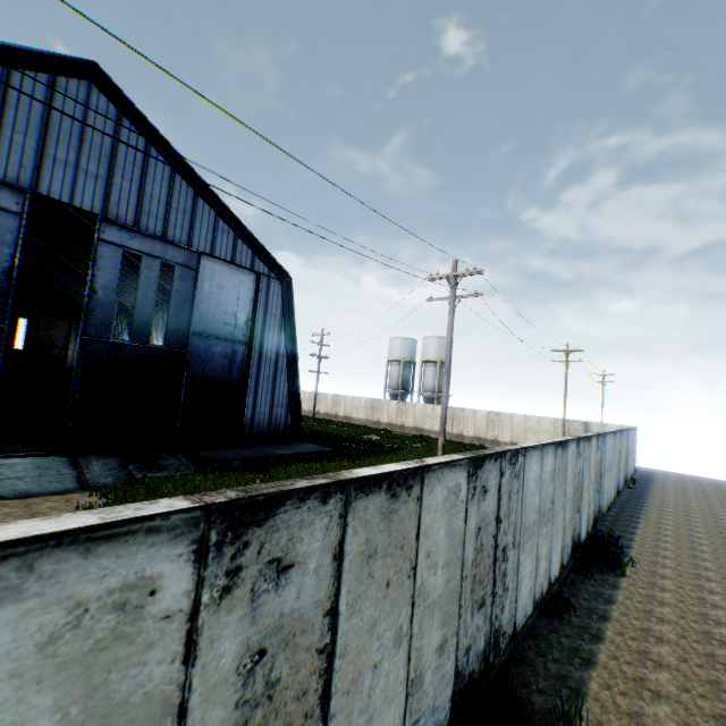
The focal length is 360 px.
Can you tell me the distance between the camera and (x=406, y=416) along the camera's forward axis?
42719mm

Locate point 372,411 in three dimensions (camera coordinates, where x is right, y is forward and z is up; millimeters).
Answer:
(1224, 46062, -6118)

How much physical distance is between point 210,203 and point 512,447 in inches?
807

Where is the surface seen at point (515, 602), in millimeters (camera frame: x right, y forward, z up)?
(2752, 6547, -4327)

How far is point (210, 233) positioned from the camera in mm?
20219

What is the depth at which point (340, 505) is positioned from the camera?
3.00m

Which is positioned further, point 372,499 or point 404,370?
point 404,370

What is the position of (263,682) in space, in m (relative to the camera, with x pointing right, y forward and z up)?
(-0.67, 2.46, -2.17)

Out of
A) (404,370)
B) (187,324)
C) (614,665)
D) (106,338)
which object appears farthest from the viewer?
(404,370)

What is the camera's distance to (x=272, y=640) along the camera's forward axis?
8.24 feet

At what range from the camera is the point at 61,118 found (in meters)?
15.2

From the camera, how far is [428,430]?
40688 millimetres

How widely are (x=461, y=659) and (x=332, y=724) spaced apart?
8.58ft

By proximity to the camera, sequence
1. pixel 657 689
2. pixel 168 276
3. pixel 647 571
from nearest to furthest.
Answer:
1. pixel 657 689
2. pixel 647 571
3. pixel 168 276

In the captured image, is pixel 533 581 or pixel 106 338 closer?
pixel 533 581

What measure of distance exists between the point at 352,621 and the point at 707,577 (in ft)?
44.3

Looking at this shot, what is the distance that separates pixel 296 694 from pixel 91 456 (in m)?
17.1

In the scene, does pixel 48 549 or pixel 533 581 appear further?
pixel 533 581

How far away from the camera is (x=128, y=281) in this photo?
35844 millimetres

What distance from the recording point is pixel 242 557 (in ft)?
7.60

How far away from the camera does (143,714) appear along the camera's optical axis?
1897 millimetres

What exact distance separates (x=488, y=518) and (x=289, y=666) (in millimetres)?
3732

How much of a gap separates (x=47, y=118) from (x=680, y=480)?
1736 inches
